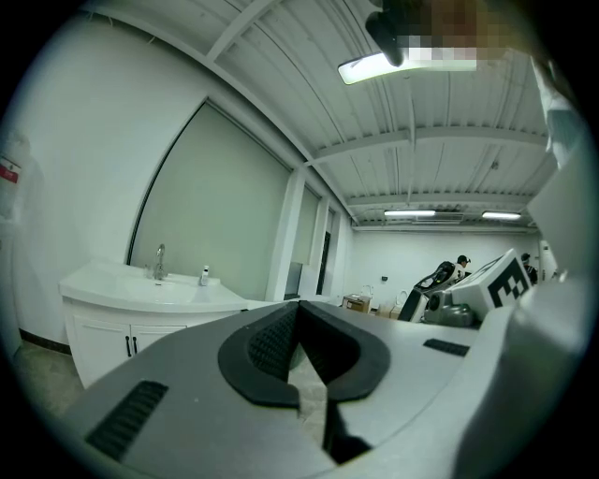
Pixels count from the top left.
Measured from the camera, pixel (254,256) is 1.58 meters away.
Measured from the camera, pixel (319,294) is 2.97 meters away.
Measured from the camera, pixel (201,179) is 1.08 meters away.
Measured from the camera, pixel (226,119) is 1.17 meters away.
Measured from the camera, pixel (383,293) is 3.28 meters away.
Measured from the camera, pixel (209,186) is 1.14 meters away.
